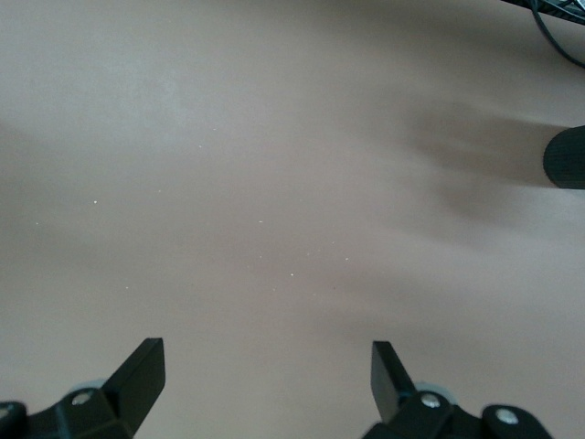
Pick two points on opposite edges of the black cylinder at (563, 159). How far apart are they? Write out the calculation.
Actual span ~ 8.4 cm
Endpoints: (563, 131), (563, 187)
Span in the image = 187 - 131 = 56 px
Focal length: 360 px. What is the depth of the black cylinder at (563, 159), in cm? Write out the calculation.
Distance = focal length * actual span / span in the image = 360 * 8.4 / 56 = 54.0 cm
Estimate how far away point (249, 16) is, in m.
0.524
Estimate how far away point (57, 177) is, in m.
0.556
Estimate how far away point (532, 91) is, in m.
0.538
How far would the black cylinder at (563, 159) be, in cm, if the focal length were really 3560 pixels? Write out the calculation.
Distance = focal length * actual span / span in the image = 3560 * 8.4 / 56 = 534.0 cm
